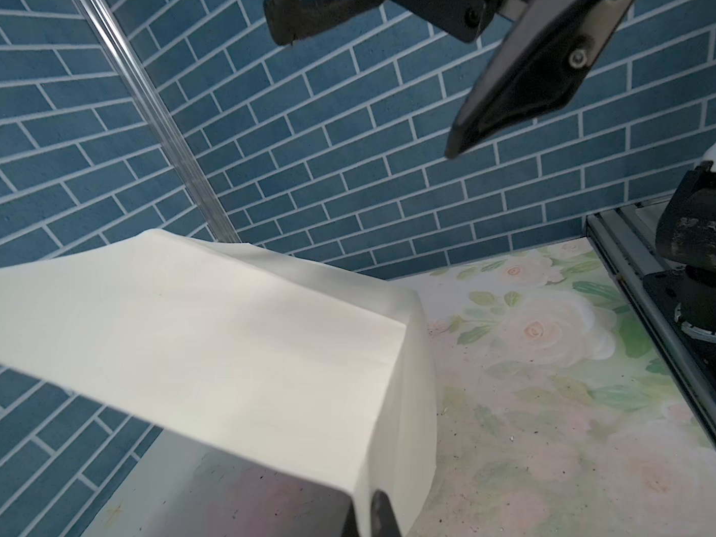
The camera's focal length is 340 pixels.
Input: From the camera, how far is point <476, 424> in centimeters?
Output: 35.2 cm
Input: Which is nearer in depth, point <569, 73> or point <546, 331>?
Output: point <569, 73>
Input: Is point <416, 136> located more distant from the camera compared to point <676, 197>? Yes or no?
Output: yes
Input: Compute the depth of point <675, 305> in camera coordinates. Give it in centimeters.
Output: 37.4 cm
